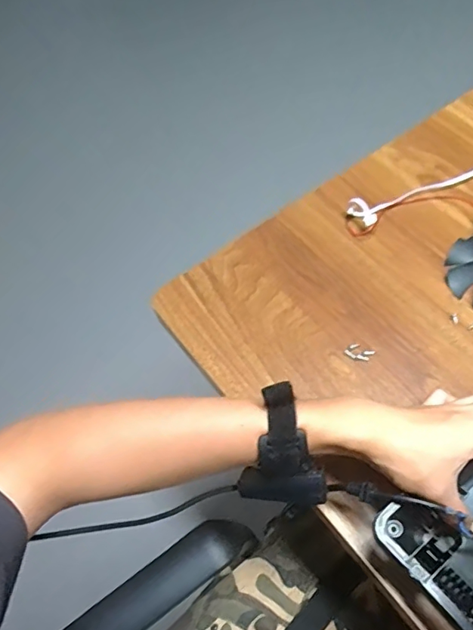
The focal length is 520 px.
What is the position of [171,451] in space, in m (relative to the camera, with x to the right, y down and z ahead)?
(-0.045, 0.096, 0.358)

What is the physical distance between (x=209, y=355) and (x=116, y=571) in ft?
0.78

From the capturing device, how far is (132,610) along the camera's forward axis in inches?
19.34

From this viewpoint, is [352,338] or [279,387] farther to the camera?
[352,338]

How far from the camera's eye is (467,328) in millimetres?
513

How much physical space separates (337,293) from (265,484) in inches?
9.54

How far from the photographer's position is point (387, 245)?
583 millimetres

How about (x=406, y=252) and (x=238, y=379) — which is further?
(x=406, y=252)

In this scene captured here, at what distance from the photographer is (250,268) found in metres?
0.59

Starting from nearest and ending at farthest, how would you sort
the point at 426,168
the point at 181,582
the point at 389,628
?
1. the point at 181,582
2. the point at 389,628
3. the point at 426,168

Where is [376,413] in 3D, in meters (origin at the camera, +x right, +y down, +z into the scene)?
(0.103, 0.073, 0.369)

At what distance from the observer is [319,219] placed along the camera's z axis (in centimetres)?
62.0

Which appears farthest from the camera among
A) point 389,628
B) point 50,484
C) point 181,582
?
point 389,628

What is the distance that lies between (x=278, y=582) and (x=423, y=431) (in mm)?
305

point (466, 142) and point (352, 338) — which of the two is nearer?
point (352, 338)

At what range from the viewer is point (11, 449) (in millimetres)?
356

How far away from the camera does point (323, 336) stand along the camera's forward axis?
1.736 ft

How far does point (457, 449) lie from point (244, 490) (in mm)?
168

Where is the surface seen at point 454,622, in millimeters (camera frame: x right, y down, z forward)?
(170, 240, 364)

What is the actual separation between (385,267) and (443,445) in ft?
0.84

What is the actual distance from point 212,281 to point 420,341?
0.23 m

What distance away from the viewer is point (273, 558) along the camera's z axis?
0.57 metres

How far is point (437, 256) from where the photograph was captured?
0.56 m
